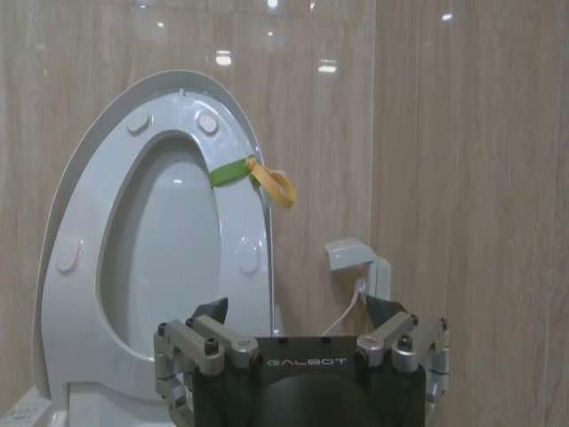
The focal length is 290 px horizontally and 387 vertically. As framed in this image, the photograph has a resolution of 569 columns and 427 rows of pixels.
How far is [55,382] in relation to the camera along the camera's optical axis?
0.462 metres

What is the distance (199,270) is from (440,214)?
498 millimetres

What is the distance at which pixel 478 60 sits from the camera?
1.609ft

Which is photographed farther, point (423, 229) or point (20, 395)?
point (20, 395)

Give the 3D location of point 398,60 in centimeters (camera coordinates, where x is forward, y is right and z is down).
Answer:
(81.6, 31.8, -33.7)

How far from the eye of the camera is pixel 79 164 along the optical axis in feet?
1.703

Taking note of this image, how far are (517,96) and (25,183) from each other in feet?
3.707

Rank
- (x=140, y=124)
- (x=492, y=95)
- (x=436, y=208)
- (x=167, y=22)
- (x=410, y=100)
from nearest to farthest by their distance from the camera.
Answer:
(x=492, y=95), (x=140, y=124), (x=436, y=208), (x=410, y=100), (x=167, y=22)

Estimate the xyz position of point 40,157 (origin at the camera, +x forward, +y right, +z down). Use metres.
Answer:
(0.802, -0.692, -0.126)

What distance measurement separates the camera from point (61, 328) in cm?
45.6

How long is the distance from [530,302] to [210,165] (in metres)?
0.514

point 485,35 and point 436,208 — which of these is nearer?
point 485,35

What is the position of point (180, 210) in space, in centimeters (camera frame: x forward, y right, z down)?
(55.9, -20.6, -1.1)

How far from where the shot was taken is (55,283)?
461 millimetres

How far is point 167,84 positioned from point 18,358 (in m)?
0.722

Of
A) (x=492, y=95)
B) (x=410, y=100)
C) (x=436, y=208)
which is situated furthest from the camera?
(x=410, y=100)

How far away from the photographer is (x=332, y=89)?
878mm

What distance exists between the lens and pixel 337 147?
0.875 m

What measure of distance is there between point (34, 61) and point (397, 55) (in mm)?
1032

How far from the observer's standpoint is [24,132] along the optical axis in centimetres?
80.1

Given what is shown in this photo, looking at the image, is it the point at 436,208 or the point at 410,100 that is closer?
the point at 436,208

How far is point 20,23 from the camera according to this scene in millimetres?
809

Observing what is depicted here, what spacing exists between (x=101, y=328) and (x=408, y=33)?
855 millimetres
